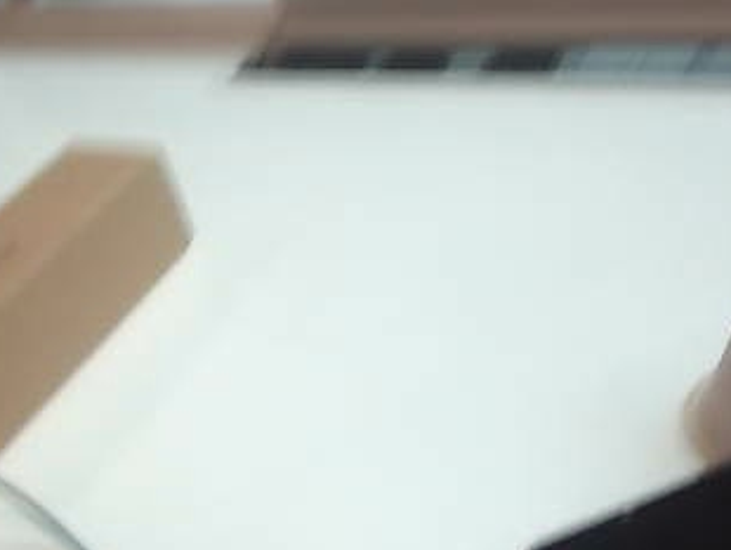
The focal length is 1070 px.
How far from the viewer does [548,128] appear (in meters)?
0.661

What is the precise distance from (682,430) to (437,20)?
451 mm

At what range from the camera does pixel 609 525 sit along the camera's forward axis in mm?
371

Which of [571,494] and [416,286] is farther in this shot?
[416,286]

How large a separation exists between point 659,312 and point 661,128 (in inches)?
6.50

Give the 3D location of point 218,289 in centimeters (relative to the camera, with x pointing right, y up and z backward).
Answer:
(-8.1, -0.7, -59.0)

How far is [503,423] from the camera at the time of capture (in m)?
0.468

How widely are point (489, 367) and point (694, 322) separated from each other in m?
0.092

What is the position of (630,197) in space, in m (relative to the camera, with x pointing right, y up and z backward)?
(0.138, 0.040, -0.588)

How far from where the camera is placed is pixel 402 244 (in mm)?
592

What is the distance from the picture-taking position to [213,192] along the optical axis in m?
0.677

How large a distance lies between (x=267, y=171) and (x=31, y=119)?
243 mm

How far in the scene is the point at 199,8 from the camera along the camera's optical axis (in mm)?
930

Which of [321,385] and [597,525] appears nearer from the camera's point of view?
[597,525]

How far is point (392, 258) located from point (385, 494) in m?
0.170

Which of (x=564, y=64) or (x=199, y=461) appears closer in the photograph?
(x=199, y=461)

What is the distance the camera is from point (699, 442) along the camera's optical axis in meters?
0.440

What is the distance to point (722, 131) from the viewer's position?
623mm

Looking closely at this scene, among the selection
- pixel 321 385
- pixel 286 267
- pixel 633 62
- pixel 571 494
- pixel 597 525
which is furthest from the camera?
pixel 633 62

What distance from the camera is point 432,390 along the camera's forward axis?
0.493 meters

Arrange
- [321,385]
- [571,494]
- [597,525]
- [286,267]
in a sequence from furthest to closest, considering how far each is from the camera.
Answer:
[286,267], [321,385], [571,494], [597,525]

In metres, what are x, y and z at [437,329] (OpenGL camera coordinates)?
(0.035, -0.027, -0.528)

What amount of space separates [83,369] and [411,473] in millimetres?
199
